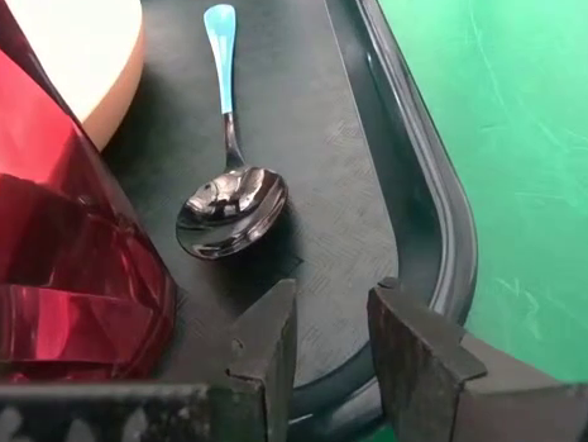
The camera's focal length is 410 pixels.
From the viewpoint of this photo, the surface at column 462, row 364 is 6.3 cm away.
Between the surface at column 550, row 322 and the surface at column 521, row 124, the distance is 9.8 cm.
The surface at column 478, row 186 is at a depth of 18.5 cm.
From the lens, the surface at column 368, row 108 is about 20.9 cm away.
